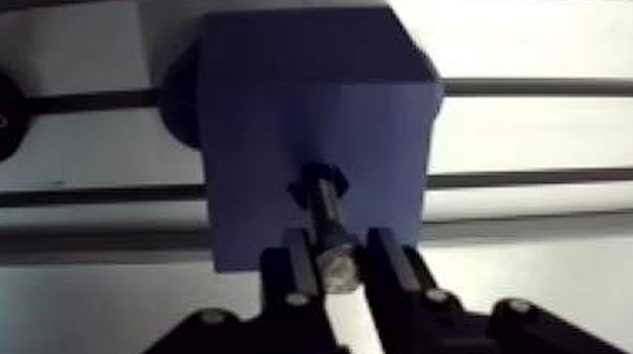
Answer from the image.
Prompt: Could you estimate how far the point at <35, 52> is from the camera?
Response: Roughly 24.7cm from the viewpoint.

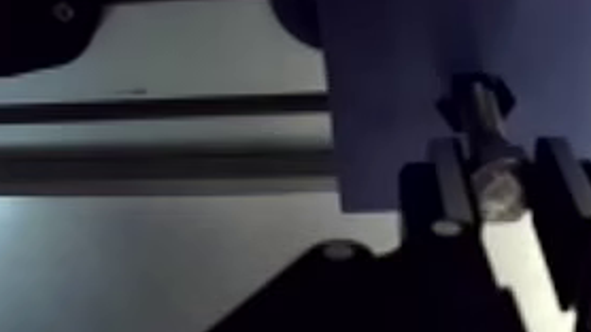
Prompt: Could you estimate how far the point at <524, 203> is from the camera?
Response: Roughly 16.8cm from the viewpoint.

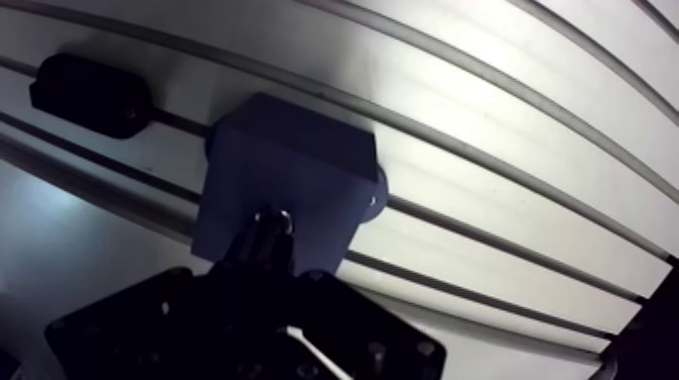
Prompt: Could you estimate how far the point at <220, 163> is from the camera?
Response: Roughly 16.8cm from the viewpoint.

